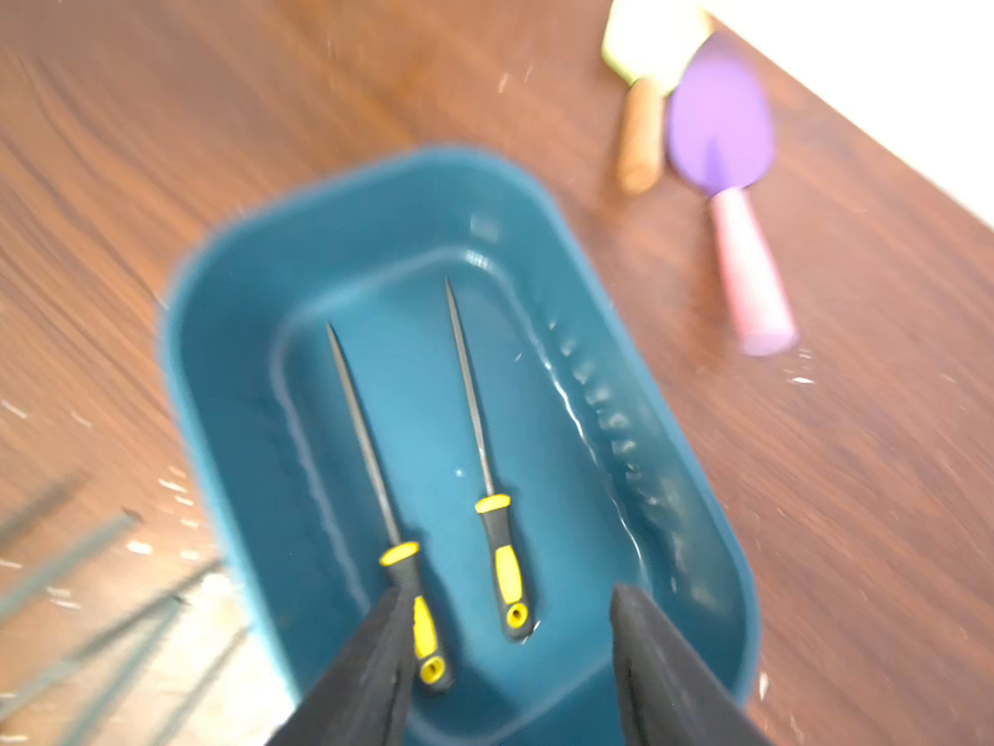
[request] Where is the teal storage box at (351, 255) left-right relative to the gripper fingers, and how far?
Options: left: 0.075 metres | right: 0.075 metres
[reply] left: 0.075 metres
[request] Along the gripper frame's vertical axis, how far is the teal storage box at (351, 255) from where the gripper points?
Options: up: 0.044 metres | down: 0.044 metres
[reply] up: 0.044 metres
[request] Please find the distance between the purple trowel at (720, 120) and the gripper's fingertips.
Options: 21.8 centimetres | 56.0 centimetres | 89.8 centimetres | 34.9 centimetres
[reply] 34.9 centimetres
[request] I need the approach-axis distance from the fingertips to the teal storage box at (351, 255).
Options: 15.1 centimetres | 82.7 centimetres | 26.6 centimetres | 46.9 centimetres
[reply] 15.1 centimetres
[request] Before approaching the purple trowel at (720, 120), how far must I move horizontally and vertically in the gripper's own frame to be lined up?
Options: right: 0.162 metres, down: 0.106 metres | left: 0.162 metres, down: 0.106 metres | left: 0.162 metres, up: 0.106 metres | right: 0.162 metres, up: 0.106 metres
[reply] right: 0.162 metres, up: 0.106 metres
